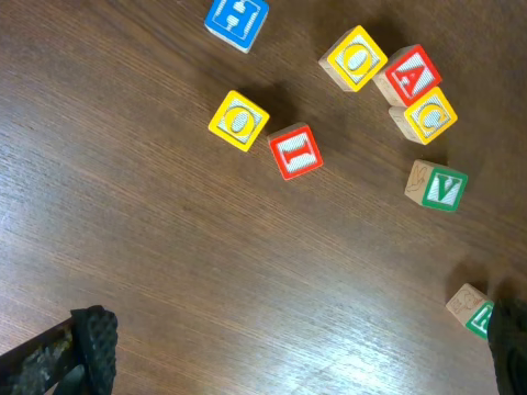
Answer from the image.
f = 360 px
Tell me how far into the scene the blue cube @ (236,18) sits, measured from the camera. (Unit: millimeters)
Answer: 216mm
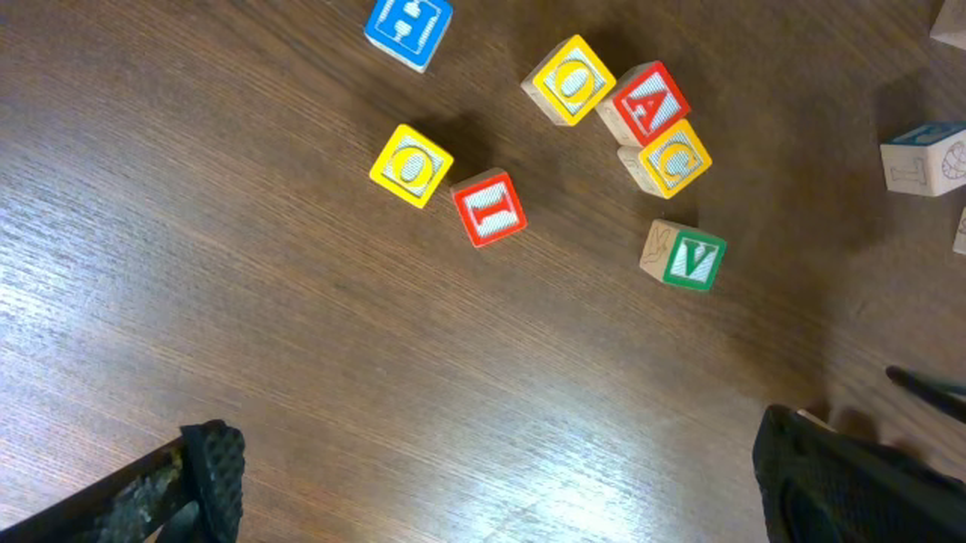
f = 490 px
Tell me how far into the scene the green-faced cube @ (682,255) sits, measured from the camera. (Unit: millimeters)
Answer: 263mm
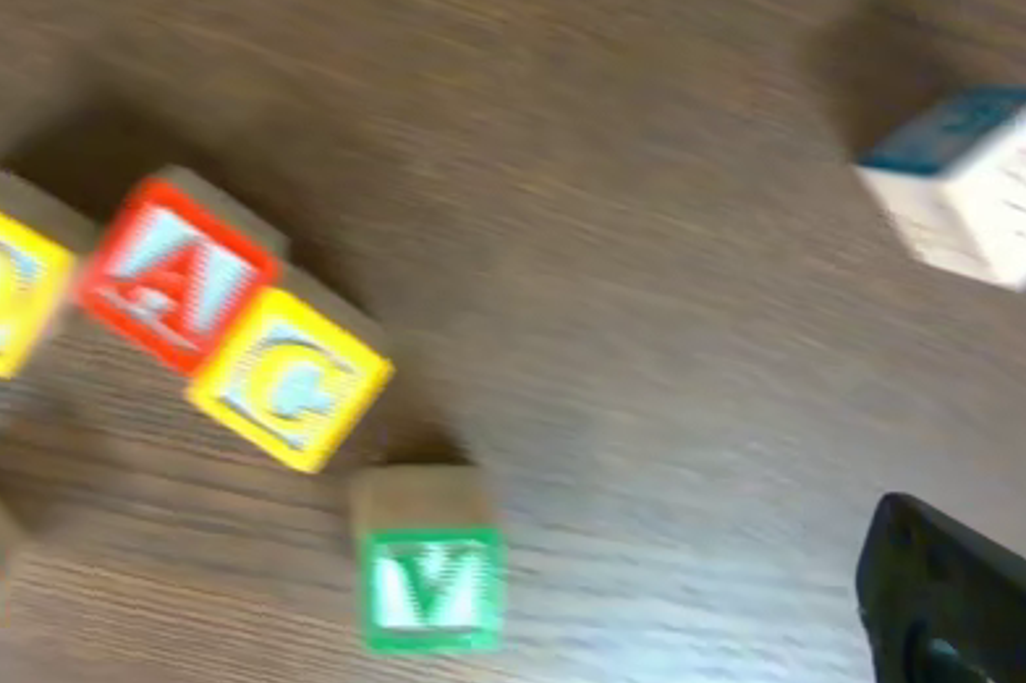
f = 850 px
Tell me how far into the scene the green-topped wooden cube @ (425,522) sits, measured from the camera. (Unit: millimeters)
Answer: 184mm
